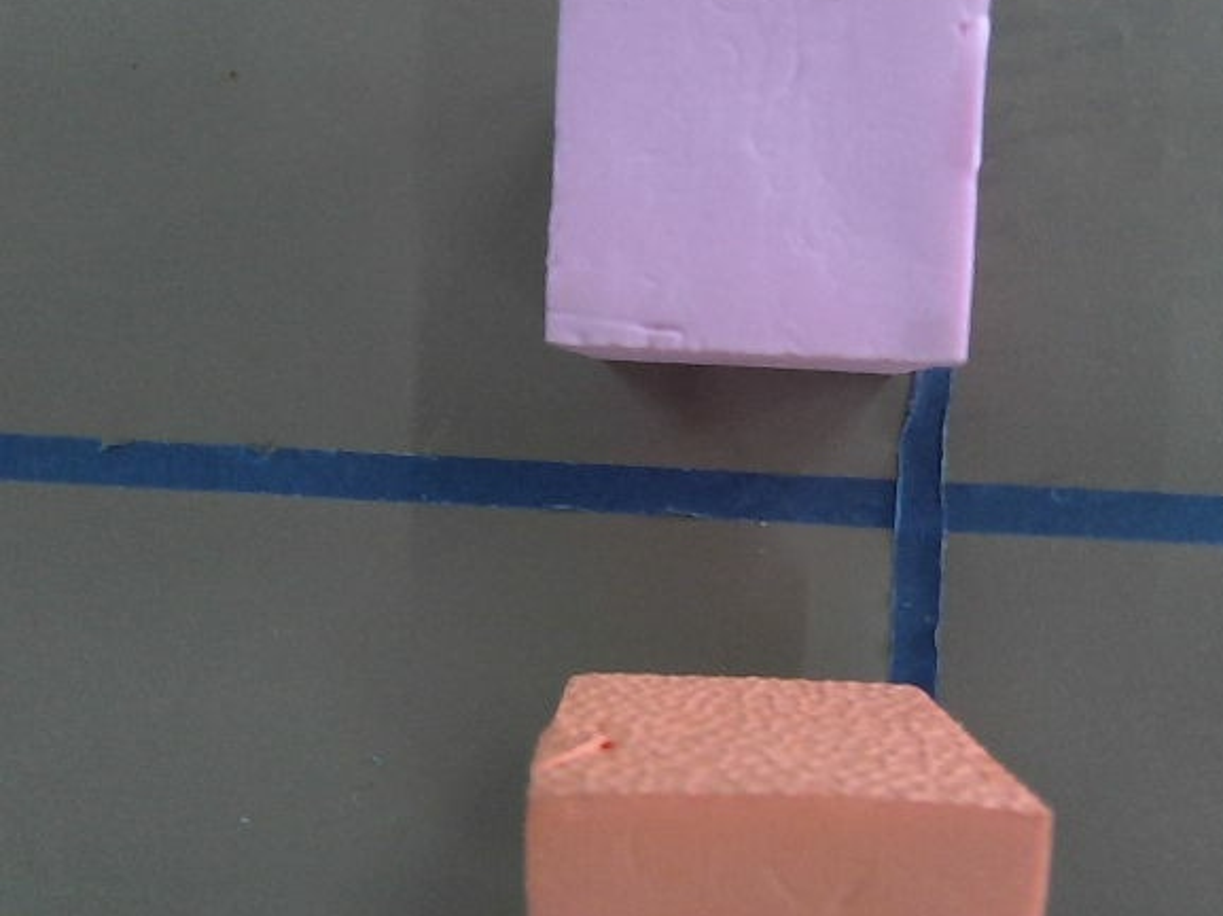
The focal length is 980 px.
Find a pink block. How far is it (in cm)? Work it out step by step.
Pixel: (770, 81)
Endpoints: (557, 128), (980, 149)
Apparent size = √((980 - 557)² + (149 - 128)²) = 424 px
Real size ≈ 5.9 cm
Distance from the camera = focal length × real size / apparent size = 980 × 5.9 / 424 = 13.6 cm
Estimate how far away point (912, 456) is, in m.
0.20
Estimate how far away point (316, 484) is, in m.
0.20
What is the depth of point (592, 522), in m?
0.20
